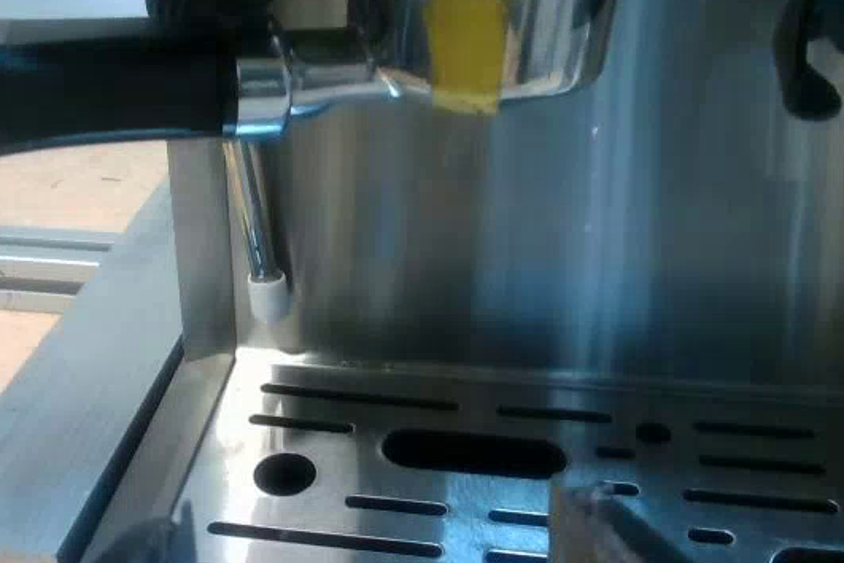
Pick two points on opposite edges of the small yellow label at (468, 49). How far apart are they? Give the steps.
Real size ≈ 1.6 cm
Endpoints: (430, 47), (504, 52)
Apparent size = √((504 - 430)² + (52 - 47)²) = 74 px
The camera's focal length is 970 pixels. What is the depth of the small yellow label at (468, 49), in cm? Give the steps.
Distance from the camera = focal length · real size / apparent size = 970 · 1.6 / 74 = 21.0 cm
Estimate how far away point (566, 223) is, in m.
0.295
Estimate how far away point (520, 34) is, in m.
0.211
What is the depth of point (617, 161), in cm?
28.3
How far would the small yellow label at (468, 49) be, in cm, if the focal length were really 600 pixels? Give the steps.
Distance from the camera = focal length · real size / apparent size = 600 · 1.6 / 74 = 13.0 cm
